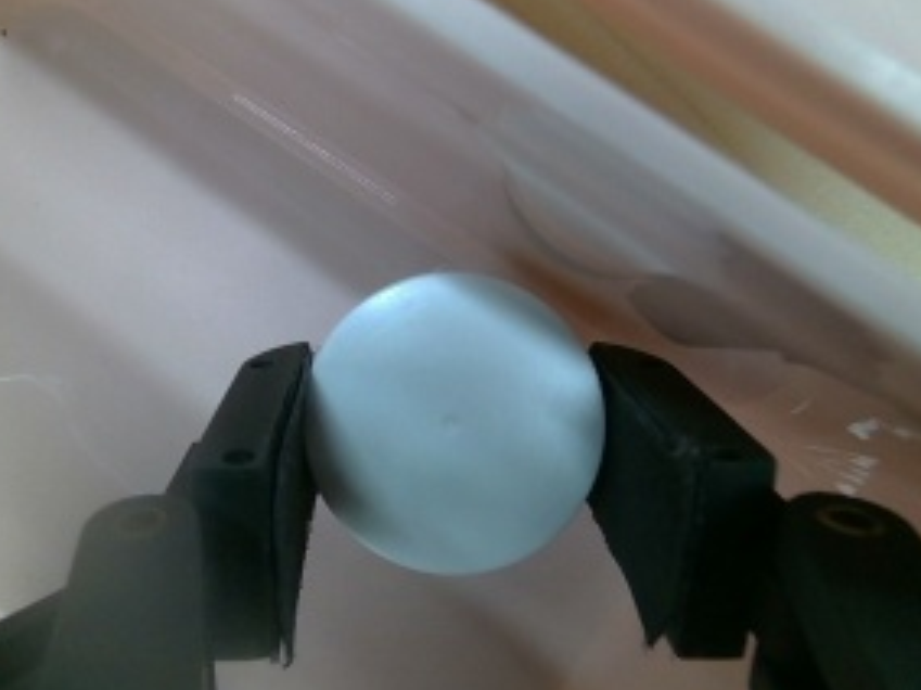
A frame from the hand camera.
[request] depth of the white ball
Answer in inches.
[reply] 3.5 in
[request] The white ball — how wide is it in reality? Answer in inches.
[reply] 1.5 in
